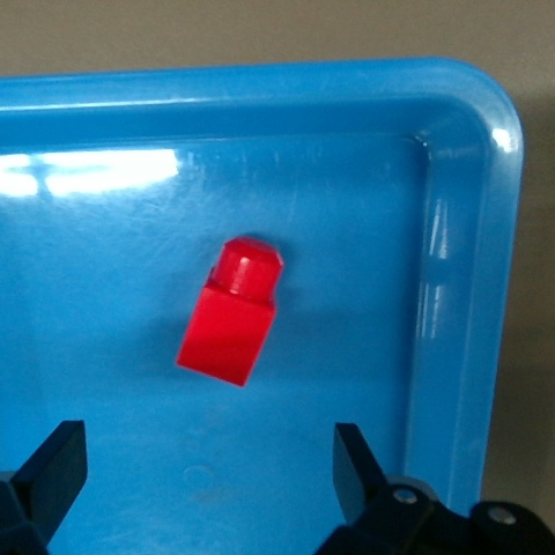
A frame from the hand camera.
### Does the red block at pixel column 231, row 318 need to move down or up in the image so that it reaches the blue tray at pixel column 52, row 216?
up

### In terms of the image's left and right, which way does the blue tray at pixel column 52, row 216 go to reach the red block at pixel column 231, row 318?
right

